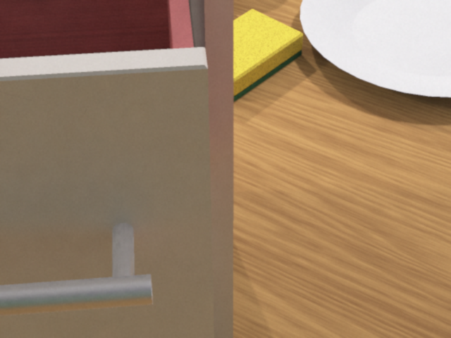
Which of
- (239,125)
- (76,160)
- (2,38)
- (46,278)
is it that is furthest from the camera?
(239,125)

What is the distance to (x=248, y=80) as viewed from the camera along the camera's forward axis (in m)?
0.802

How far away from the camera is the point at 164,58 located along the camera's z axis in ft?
0.944

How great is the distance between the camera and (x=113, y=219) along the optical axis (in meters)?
0.329

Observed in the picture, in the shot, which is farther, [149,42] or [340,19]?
[340,19]

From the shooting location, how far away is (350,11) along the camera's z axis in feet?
2.954

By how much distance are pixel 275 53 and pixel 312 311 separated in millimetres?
284

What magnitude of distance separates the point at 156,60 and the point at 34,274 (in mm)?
111

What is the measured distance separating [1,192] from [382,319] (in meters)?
0.375

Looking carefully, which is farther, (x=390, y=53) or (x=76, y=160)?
(x=390, y=53)

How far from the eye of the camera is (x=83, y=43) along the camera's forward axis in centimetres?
45.8

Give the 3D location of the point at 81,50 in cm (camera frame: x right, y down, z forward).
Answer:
(-7.6, -6.3, 46.1)

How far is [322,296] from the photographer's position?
2.085 feet

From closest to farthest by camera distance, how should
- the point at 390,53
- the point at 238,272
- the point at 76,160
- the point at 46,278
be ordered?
1. the point at 76,160
2. the point at 46,278
3. the point at 238,272
4. the point at 390,53

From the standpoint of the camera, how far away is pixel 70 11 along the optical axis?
0.444 m

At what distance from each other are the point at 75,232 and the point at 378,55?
57.1 cm

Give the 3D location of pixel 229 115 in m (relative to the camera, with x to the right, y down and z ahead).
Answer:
(0.002, -0.028, 0.461)

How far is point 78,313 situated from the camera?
36.5cm

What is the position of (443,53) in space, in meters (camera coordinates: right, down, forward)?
(0.212, -0.112, 0.849)

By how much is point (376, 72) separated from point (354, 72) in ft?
0.087

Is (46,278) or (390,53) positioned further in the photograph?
(390,53)

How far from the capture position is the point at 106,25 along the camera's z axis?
1.482 feet

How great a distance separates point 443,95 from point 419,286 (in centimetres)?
20.7
